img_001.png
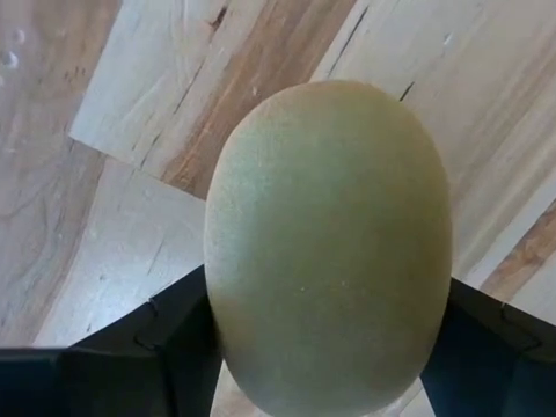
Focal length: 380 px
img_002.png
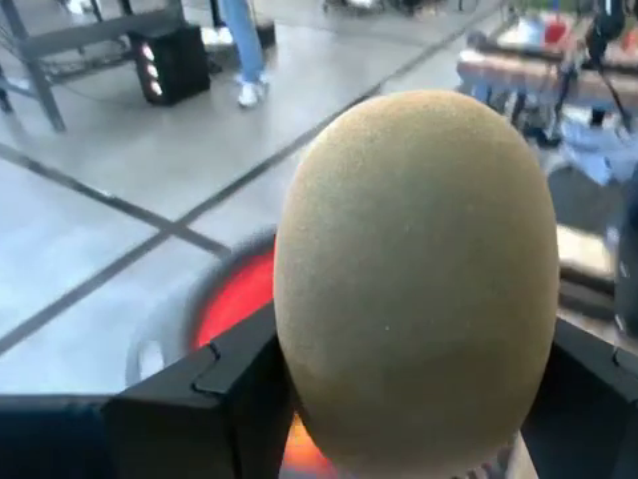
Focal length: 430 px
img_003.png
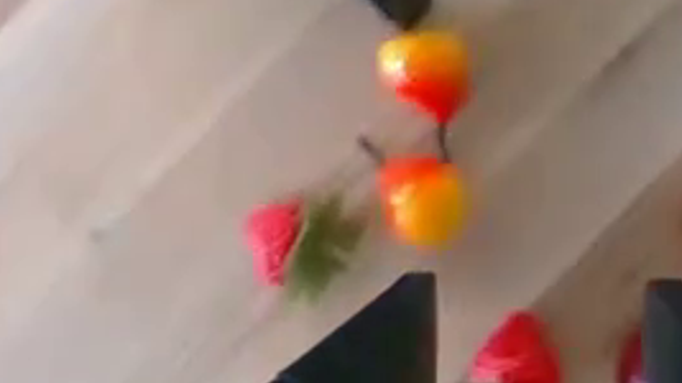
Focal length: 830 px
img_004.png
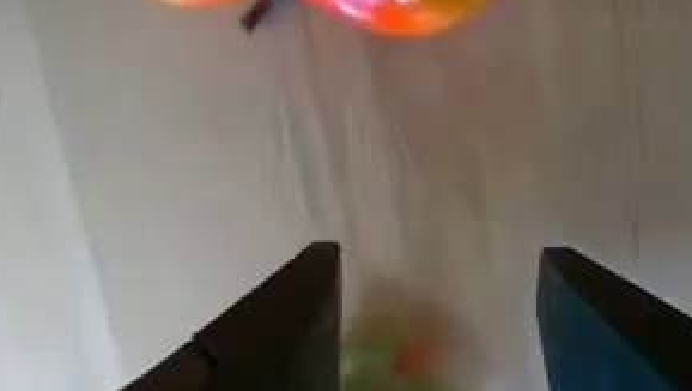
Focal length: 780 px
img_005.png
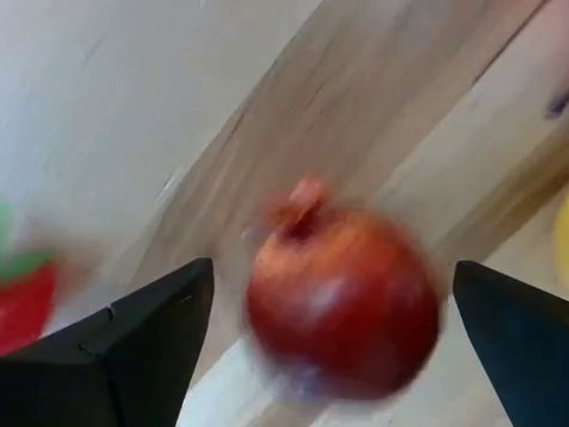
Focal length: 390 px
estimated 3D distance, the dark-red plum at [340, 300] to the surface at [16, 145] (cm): 8.9
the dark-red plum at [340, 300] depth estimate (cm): 7.8
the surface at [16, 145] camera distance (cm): 9.9
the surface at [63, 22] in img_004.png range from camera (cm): 13.7
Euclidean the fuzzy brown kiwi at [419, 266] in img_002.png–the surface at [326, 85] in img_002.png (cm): 358.7
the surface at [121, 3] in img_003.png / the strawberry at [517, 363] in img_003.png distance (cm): 20.3
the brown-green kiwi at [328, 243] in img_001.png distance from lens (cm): 6.6
